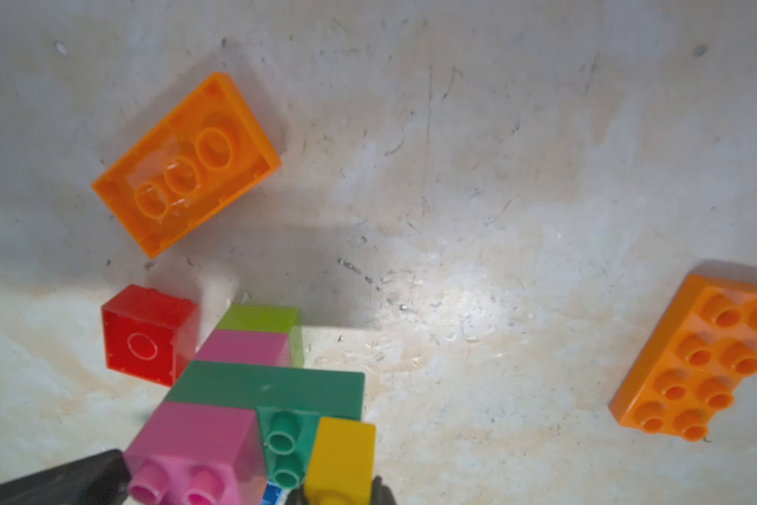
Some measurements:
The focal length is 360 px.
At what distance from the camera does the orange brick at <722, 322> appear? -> 12.9 centimeters.
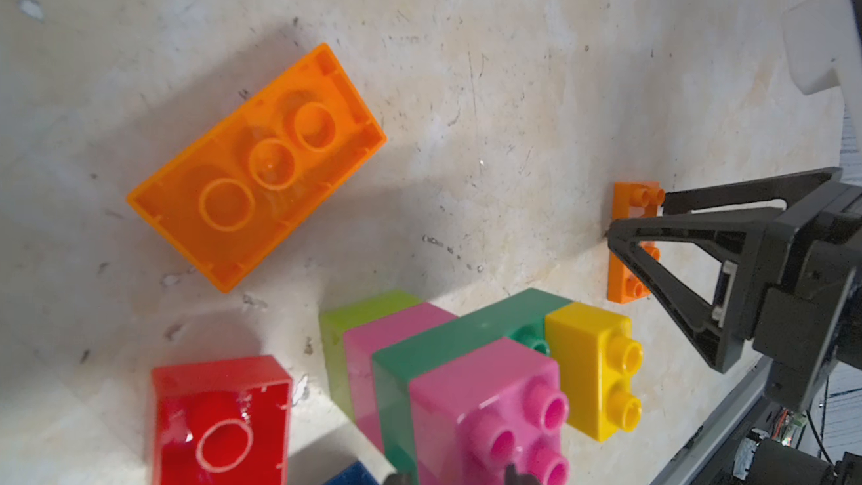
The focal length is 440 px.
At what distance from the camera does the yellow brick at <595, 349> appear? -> 11.6 centimeters.
